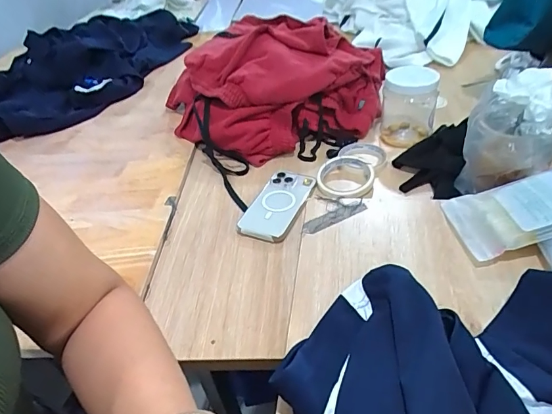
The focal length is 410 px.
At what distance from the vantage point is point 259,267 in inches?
22.56

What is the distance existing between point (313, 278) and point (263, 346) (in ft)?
0.32

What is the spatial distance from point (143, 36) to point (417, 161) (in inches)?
35.41

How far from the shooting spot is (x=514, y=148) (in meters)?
0.51

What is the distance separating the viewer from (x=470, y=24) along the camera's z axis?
1075 millimetres

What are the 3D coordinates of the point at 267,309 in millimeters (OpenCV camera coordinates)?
(-10, 129, 516)

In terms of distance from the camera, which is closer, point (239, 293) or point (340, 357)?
point (340, 357)

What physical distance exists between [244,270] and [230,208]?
142 millimetres

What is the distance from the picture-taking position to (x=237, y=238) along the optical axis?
2.028 feet

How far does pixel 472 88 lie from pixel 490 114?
44.9 cm

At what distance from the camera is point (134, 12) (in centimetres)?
149.3

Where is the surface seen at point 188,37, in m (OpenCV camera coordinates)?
(-0.266, -0.518, 1.253)

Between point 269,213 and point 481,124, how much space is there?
12.79 inches

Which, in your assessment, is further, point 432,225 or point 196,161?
point 196,161

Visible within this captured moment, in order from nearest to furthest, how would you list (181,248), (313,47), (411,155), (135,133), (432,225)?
(432,225), (181,248), (411,155), (313,47), (135,133)

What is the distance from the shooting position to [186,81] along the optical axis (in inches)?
34.66

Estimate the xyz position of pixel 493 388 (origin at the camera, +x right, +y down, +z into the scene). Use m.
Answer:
(0.190, 0.159, 0.358)

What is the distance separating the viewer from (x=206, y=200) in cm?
71.7

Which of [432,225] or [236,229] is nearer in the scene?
[432,225]

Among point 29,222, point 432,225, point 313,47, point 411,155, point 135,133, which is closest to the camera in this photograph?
point 29,222

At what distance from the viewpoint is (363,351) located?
38.8 cm

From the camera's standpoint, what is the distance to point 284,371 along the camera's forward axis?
13.85 inches

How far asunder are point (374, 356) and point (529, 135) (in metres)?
0.33
